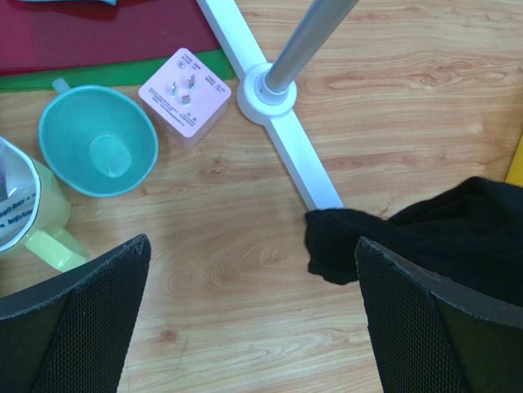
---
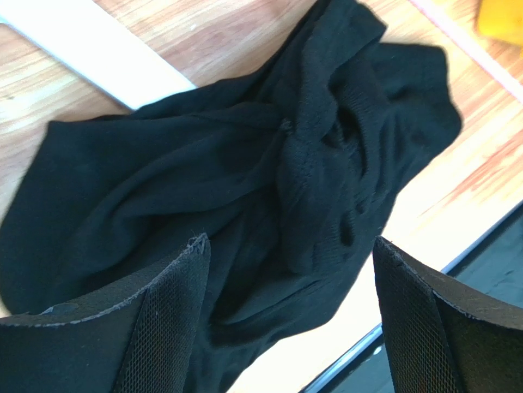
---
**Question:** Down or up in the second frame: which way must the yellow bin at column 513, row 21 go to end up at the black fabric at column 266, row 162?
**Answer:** down

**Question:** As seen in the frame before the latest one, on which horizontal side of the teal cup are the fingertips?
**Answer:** right

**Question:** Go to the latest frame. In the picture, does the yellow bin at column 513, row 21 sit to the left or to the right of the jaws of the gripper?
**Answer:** right

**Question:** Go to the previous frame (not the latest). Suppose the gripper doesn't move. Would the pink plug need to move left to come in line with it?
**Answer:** no

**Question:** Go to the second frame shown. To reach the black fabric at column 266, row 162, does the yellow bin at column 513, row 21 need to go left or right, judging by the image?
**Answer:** left

